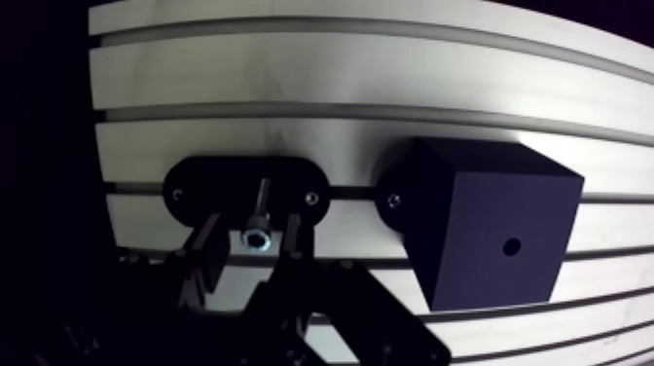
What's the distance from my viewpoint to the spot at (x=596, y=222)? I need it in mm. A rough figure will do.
237 mm
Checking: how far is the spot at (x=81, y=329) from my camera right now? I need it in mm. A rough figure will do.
93 mm
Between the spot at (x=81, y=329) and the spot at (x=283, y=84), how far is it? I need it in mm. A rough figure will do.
163 mm
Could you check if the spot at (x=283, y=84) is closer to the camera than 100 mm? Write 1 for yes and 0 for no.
0
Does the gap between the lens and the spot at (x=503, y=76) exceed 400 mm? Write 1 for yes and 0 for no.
0
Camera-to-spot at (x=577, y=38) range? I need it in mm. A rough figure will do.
191 mm
